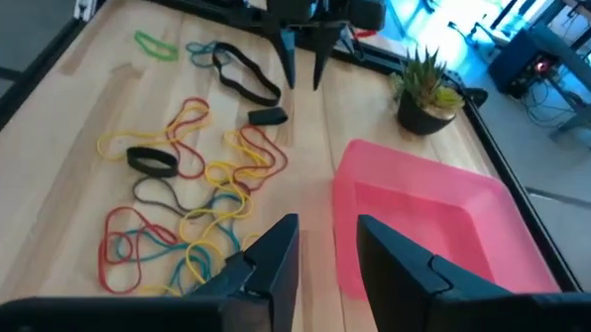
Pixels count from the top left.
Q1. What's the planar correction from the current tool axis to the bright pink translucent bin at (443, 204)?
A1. Right 20.1 centimetres and down 15.8 centimetres.

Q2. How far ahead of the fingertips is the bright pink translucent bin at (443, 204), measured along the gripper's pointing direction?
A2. 35.2 centimetres.

